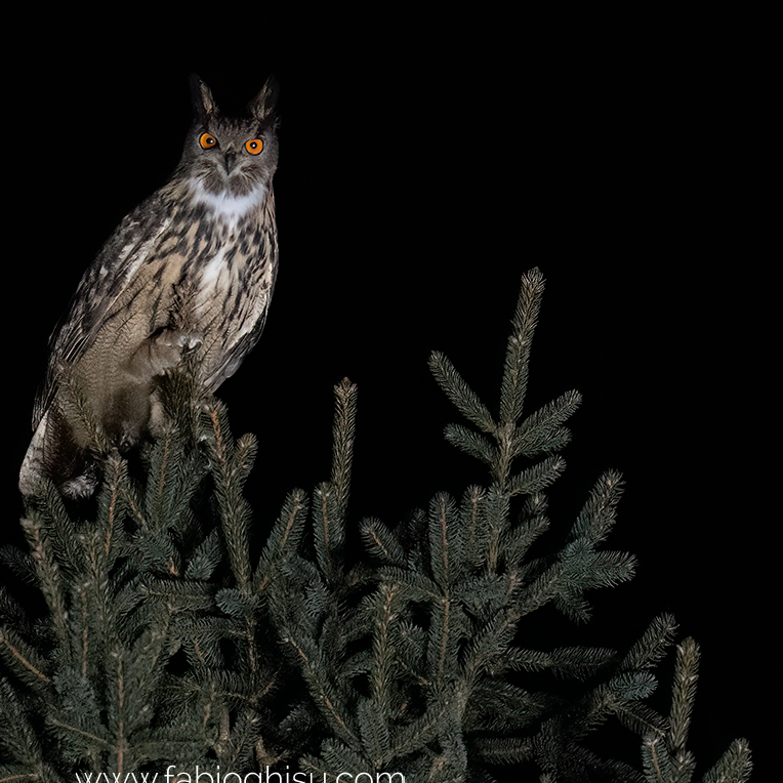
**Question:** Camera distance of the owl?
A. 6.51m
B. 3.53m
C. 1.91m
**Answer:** C.

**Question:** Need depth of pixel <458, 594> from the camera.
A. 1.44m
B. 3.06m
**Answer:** A.

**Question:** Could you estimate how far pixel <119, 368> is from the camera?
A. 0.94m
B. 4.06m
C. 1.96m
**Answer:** C.

